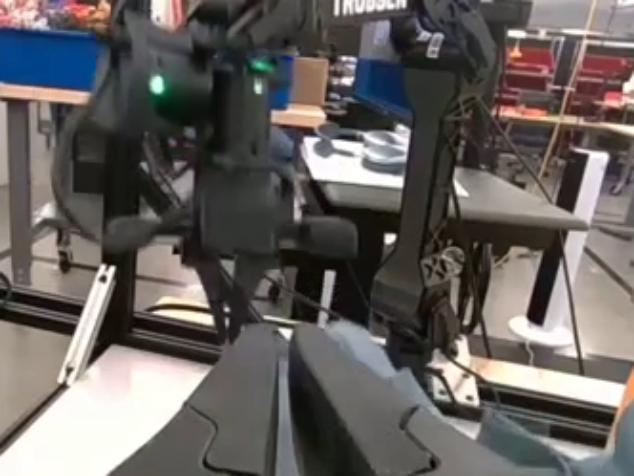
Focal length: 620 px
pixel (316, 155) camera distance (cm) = 127.5
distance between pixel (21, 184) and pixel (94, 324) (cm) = 189.8
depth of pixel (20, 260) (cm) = 232.1
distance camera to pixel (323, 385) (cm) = 7.9
